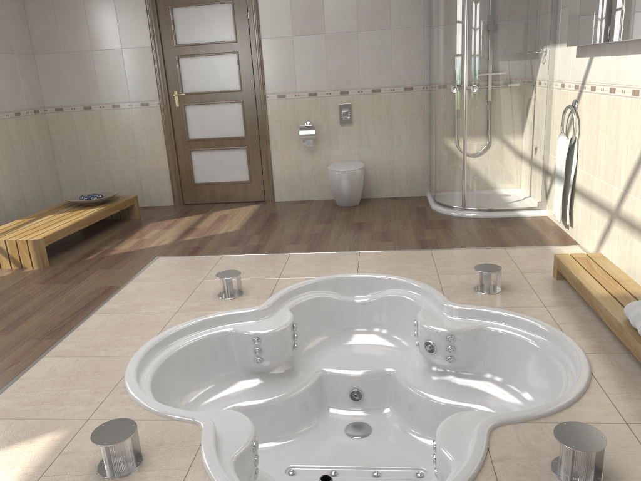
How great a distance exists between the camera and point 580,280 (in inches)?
112

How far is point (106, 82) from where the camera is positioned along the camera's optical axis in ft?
18.0

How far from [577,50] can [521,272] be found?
5.24ft

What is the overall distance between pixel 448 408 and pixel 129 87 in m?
4.36

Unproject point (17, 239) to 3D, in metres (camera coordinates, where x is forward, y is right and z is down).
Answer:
(4.02, -2.19, -0.01)

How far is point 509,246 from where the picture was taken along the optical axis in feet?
12.7

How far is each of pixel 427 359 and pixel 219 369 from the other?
1.12 meters

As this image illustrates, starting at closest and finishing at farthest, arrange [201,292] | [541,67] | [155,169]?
[201,292] → [541,67] → [155,169]

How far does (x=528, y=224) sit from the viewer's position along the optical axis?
4.35 m

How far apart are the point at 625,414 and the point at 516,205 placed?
279 cm

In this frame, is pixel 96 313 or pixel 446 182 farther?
pixel 446 182

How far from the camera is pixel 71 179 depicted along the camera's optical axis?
5.82 m

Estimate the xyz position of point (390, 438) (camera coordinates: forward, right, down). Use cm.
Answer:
(295, 37, 105)

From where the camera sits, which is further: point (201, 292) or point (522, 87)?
point (522, 87)

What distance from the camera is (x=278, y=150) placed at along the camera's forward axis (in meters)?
5.52

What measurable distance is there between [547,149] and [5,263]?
4.23 meters

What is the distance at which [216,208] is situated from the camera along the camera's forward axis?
18.2 ft

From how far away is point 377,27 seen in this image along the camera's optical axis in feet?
16.7

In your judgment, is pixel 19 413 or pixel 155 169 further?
pixel 155 169

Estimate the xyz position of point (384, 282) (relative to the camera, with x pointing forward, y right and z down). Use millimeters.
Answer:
(3417, 391, 260)

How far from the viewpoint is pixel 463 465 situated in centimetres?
177

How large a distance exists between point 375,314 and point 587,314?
120 cm

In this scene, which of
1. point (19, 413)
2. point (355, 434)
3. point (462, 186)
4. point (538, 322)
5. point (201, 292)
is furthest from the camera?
point (462, 186)
